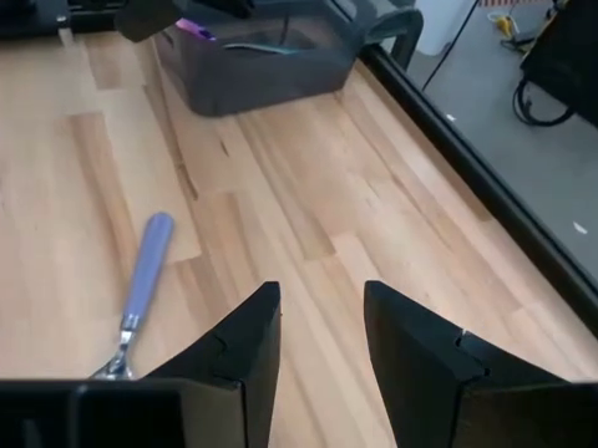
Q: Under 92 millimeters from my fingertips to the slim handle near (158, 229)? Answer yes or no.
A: no
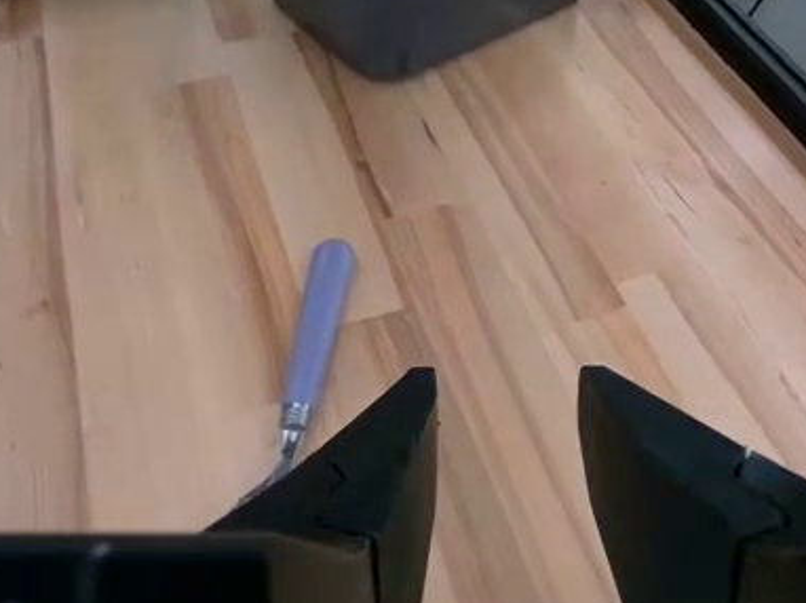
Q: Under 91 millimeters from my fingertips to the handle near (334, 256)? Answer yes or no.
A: no
